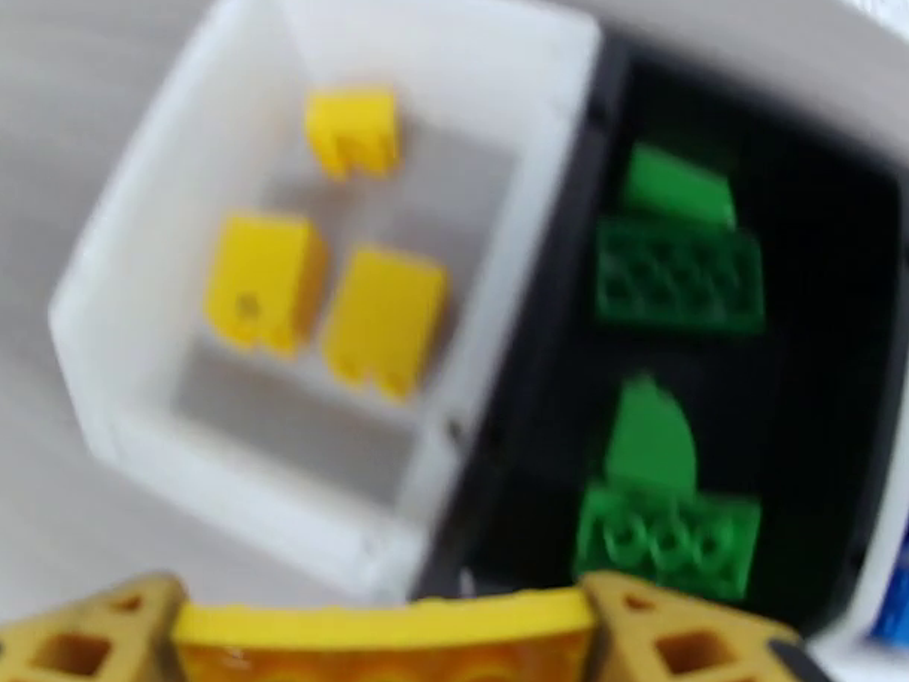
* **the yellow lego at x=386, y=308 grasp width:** 3.4 centimetres
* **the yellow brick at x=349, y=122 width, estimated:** 3.2 centimetres
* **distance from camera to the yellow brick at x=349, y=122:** 21.6 centimetres
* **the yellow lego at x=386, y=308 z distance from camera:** 19.8 centimetres
